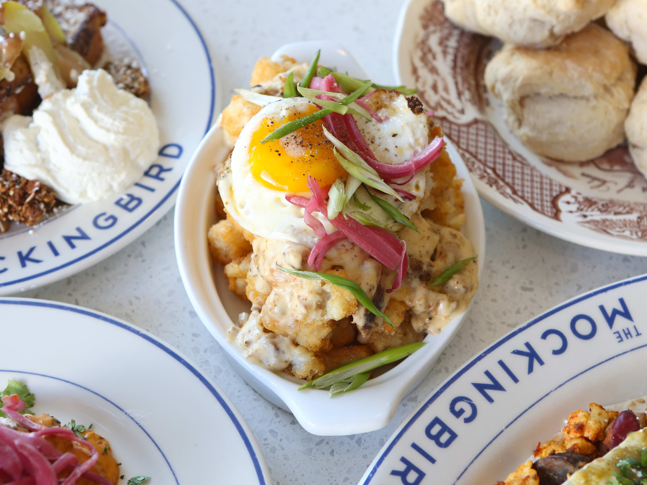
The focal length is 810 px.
### How far back from the lens is the buttermilk biscuit seen at (565, 93)? I need it in m.
0.497 metres.

### How far back from the lens is the chopped cilantro garnish seen at (11, 391)? I need it in m.
0.397 metres.

### How far back from the lens is the sliced green onion seen at (363, 366)? I need it in m.
0.384 metres.

### How far back from the lens is the fried egg? I need it in m.
0.373 metres.

### How far back from the lens is the surface at (527, 17)? I need it in m.
0.489 metres.

### How far back from the lens is the surface at (123, 393)? I need it in m.
0.399 metres.

